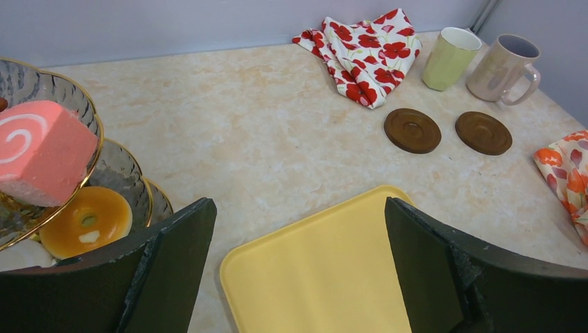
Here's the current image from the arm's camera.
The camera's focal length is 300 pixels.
<question>Which way is the pink swirl roll seen at column 48, row 142, left or right of the gripper jaws?</question>
<answer>Left</answer>
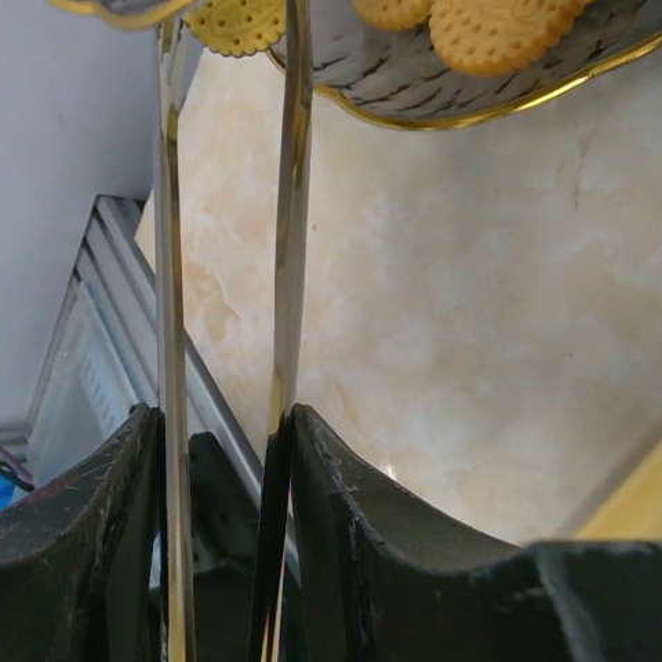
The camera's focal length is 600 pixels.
<question>Which way is the round yellow biscuit seen at column 494, row 35, left or right of the gripper jaws?</question>
<answer>Right</answer>
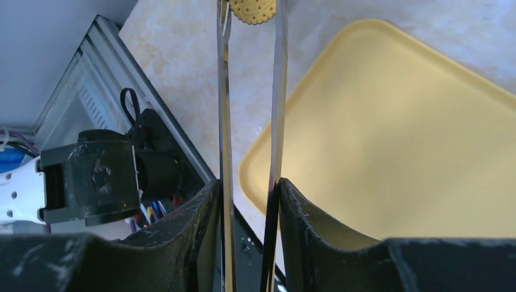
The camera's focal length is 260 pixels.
<question>Which way is the yellow tray seen at column 400, row 150, left or right of the gripper jaws?</question>
<answer>Right</answer>
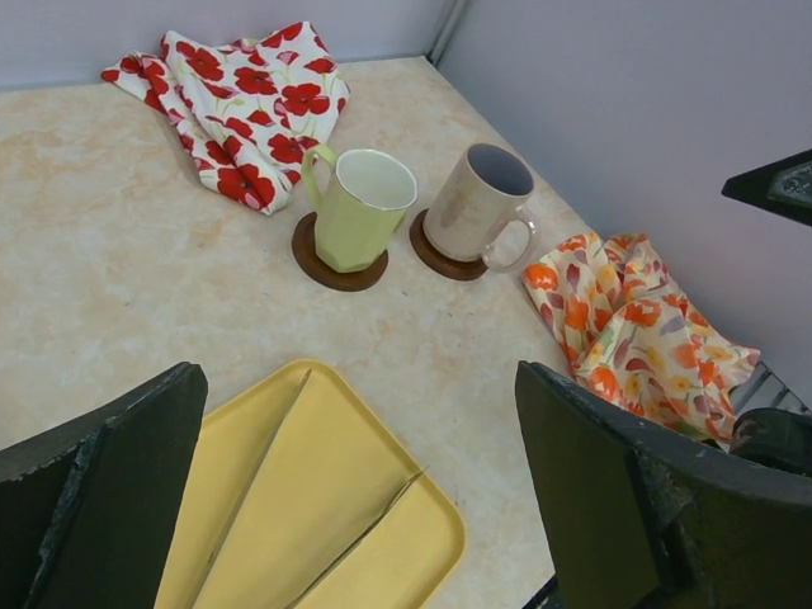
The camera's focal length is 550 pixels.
<question>Which way is the pale-yellow mug seen at column 369, row 225, left or right of the gripper jaws?</question>
<answer>Right</answer>
